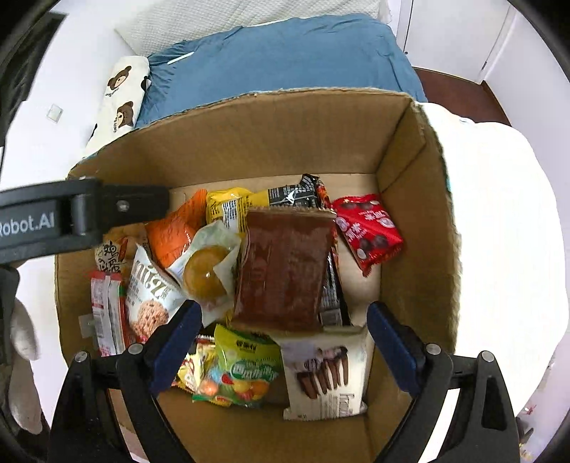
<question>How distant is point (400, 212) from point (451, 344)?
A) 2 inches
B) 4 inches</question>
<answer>B)</answer>
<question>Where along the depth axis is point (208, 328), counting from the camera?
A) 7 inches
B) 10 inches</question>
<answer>A)</answer>
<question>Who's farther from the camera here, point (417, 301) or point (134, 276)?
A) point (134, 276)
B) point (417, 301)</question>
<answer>A)</answer>
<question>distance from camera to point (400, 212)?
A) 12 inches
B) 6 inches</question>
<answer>B)</answer>
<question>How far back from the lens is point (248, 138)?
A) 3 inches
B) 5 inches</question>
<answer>B)</answer>
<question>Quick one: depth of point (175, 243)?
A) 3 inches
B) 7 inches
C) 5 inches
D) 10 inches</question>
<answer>B)</answer>
